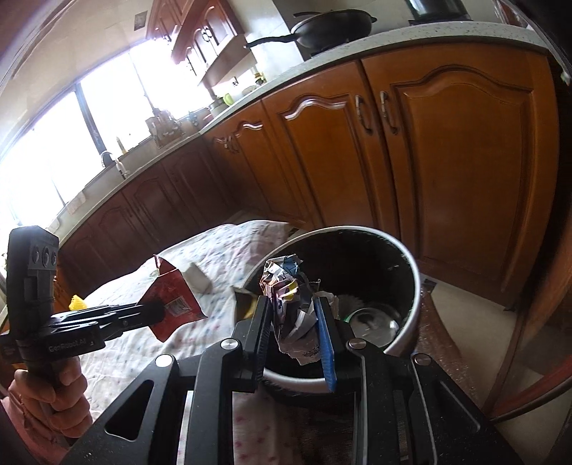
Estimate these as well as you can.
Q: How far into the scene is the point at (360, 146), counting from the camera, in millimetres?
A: Approximately 536 millimetres.
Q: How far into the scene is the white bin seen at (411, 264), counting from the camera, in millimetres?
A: Approximately 183 millimetres.
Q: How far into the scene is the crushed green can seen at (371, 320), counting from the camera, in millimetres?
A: Approximately 192 millimetres.
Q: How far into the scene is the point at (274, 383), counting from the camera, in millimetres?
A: Approximately 166 millimetres.
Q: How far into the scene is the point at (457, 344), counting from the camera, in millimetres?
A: Approximately 446 millimetres.
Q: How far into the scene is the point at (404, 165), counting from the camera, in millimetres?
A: Approximately 473 millimetres.
